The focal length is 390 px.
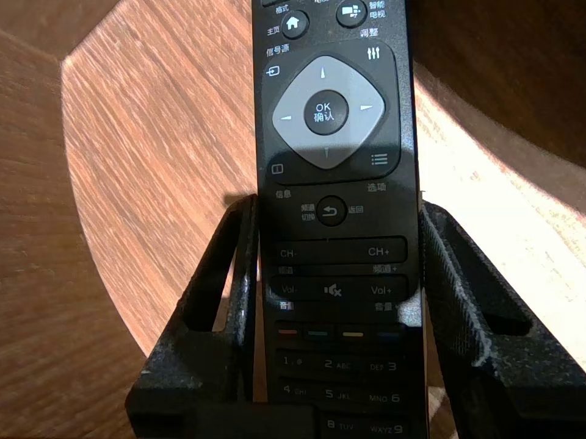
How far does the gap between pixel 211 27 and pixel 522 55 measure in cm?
11.6

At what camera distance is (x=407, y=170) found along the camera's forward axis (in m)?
0.084

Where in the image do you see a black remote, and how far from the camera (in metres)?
[331,183], 0.090 metres

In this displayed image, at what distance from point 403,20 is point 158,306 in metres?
0.135

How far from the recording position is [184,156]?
16.0cm

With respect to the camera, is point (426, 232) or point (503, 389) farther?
point (426, 232)

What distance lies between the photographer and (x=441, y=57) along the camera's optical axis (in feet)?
0.444

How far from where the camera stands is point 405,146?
0.084 meters

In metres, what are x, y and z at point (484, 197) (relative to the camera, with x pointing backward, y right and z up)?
(-0.134, 0.066, 0.008)

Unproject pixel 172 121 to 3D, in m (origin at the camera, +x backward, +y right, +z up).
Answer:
(-0.161, -0.049, 0.040)

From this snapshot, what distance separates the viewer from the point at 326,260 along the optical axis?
9.0 cm

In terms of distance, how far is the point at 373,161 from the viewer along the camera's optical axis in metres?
0.086

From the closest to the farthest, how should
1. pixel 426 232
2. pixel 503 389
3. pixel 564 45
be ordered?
pixel 503 389
pixel 426 232
pixel 564 45

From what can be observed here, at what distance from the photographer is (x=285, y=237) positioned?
93mm

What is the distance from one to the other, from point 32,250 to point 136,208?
0.131 feet

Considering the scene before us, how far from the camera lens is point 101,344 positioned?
14.7 cm

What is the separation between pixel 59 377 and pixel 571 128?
0.606 feet

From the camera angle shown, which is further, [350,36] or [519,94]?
[519,94]
